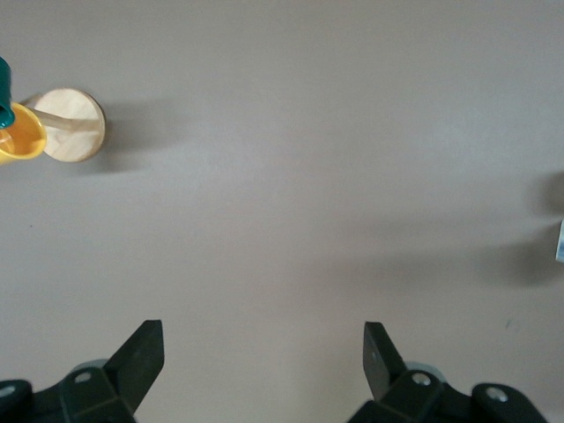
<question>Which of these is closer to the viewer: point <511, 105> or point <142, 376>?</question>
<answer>Point <142, 376> is in front.</answer>
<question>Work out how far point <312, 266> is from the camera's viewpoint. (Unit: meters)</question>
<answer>About 0.624 m.</answer>
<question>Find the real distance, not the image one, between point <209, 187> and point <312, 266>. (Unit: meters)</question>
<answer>Approximately 0.236 m.</answer>
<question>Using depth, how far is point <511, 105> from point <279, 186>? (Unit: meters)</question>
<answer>It's about 0.430 m.</answer>
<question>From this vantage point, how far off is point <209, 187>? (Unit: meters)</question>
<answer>The camera is 0.616 m from point <209, 187>.</answer>
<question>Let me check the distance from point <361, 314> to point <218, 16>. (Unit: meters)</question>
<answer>Just about 0.590 m.</answer>
